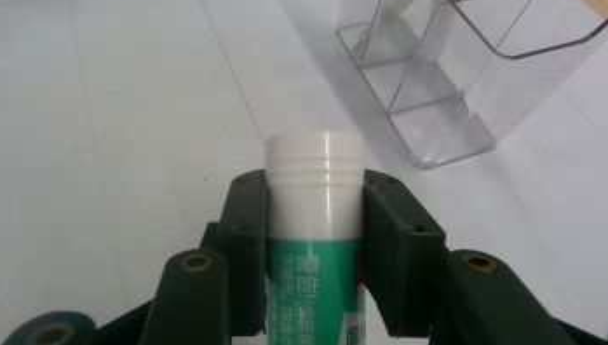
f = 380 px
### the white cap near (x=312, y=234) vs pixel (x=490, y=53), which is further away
Pixel (x=490, y=53)

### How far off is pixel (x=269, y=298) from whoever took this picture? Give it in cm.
8.9 cm

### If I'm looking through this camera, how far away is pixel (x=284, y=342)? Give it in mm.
85 mm

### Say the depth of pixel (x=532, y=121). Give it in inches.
10.1 in

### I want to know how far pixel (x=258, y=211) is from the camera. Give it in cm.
8.1 cm

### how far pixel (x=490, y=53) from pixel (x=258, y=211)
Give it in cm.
12.2 cm

